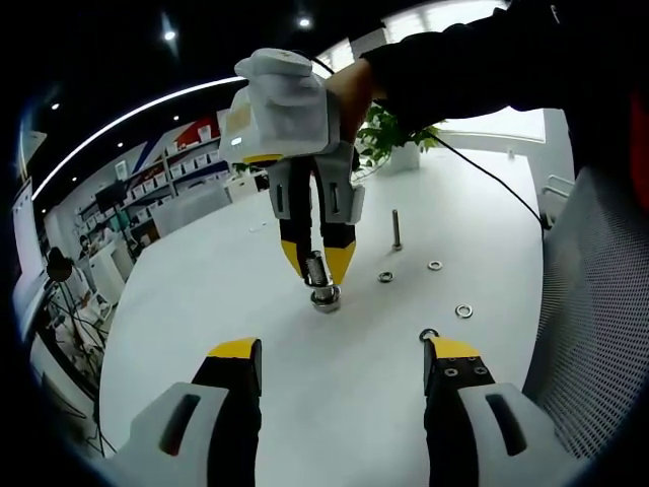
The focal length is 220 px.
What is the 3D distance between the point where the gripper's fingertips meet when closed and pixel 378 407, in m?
0.069

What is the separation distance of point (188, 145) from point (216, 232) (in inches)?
217.91

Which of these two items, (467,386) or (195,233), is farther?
(195,233)

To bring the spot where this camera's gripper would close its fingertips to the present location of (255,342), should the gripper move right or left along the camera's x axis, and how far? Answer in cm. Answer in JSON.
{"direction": "left", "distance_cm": 4.7}

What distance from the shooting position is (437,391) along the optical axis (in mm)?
67

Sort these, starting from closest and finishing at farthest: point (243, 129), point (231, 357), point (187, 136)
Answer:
point (231, 357) → point (243, 129) → point (187, 136)

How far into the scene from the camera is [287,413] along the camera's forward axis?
0.130 meters

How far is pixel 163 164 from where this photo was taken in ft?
12.798

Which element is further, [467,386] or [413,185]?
[413,185]

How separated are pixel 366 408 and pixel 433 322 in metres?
0.105

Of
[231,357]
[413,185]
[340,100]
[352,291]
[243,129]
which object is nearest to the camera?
[231,357]

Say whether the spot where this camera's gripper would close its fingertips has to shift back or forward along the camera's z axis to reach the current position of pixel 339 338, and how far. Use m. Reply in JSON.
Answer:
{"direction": "forward", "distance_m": 0.079}

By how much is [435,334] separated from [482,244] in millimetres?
194

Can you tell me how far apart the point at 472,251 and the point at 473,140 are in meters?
2.438

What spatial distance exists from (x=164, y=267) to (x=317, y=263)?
1.690ft

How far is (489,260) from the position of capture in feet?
0.794

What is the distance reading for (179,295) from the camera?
0.311 metres

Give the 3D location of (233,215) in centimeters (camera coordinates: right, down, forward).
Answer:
(-39.2, -12.0, 75.1)

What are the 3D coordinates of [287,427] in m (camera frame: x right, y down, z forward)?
(-0.037, 0.139, 0.118)

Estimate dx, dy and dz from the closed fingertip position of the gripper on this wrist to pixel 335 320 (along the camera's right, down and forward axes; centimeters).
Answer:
(-0.4, 1.9, 10.3)

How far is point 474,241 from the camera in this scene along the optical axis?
0.290 m

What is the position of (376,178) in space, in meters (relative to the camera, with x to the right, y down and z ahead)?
(0.165, -0.277, 0.821)

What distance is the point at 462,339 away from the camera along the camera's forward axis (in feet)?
0.517

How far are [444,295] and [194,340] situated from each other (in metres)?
0.311

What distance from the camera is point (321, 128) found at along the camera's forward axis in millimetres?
123

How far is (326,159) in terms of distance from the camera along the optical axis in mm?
162
